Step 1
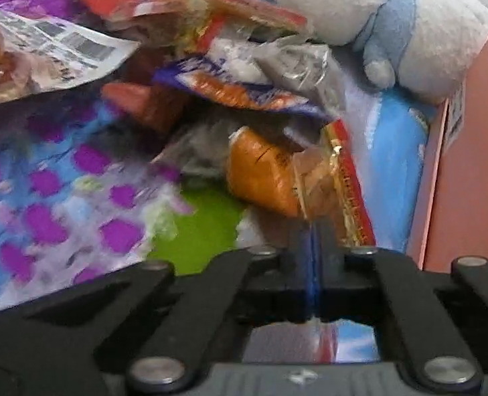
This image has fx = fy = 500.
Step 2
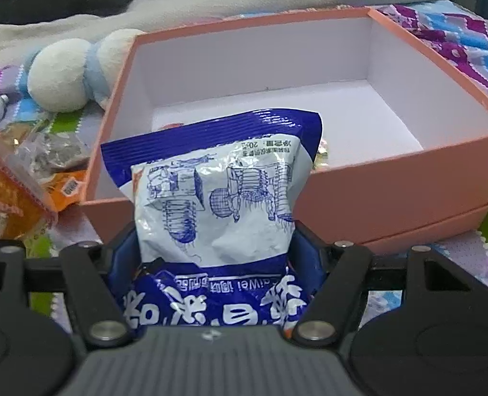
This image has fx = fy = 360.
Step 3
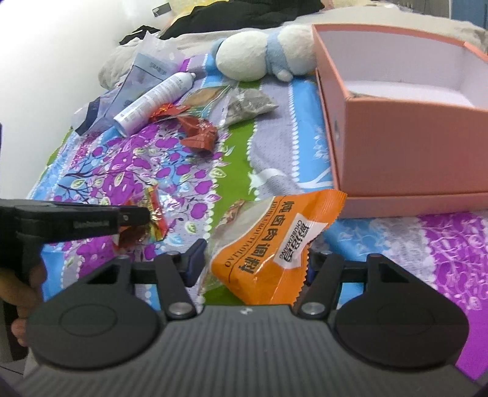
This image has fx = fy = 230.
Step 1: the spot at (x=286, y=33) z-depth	0.37 meters
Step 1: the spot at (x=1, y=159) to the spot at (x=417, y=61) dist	0.33 meters
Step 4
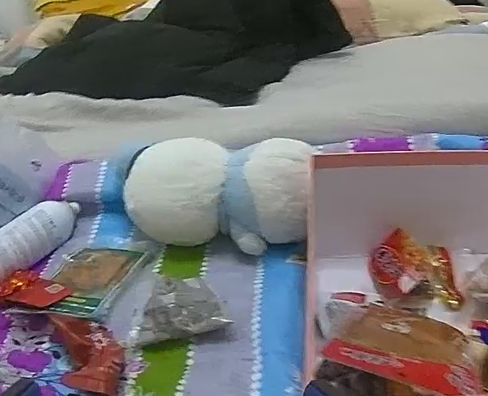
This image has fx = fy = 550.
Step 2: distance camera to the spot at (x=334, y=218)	0.25 meters
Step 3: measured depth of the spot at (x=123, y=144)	0.39 meters
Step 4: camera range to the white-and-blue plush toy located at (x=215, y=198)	0.57 meters
